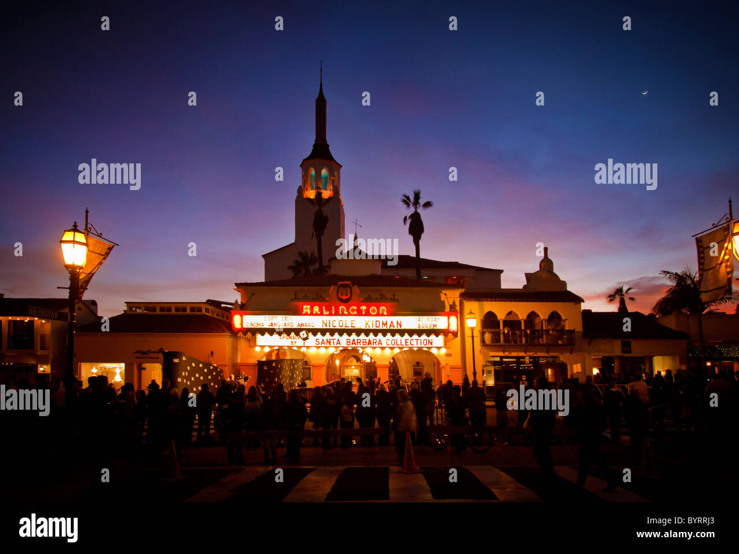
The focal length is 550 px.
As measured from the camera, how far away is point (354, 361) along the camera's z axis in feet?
110

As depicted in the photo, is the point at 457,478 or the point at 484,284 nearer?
the point at 457,478

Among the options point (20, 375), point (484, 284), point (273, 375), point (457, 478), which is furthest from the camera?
point (484, 284)

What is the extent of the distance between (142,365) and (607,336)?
96.2 feet

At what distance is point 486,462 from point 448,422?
140 inches

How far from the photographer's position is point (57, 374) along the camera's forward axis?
35.7 m

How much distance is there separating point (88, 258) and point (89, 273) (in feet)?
1.26

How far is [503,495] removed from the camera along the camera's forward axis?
9.16 metres

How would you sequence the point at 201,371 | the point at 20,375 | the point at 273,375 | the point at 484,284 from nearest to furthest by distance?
the point at 201,371, the point at 273,375, the point at 20,375, the point at 484,284

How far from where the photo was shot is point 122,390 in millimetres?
13782

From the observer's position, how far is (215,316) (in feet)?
132

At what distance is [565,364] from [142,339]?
85.6ft

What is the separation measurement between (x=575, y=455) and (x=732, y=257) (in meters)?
6.85

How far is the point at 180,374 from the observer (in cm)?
1666

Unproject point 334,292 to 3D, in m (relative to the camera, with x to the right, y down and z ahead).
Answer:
(-1.92, 0.87, 29.58)

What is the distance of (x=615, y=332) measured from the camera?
35640mm

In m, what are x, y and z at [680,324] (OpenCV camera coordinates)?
(21.58, 3.32, 38.01)

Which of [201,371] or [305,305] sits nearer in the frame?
[201,371]

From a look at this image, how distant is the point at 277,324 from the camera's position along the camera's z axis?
1149 inches

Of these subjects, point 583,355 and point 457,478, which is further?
point 583,355

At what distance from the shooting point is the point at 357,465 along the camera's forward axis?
40.2 ft

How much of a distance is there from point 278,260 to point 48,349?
29.4 metres

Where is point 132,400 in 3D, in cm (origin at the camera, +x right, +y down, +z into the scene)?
(-601, 314, 1381)
